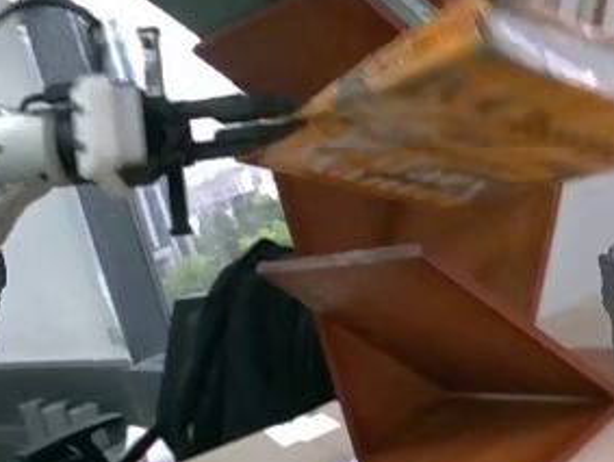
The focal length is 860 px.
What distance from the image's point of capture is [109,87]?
1.666 ft

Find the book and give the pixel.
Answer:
(493, 107)

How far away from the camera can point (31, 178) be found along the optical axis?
51.2 cm

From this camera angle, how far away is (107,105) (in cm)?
50.4

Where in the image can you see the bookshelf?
(441, 367)

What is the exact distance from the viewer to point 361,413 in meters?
0.644

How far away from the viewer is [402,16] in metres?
0.500
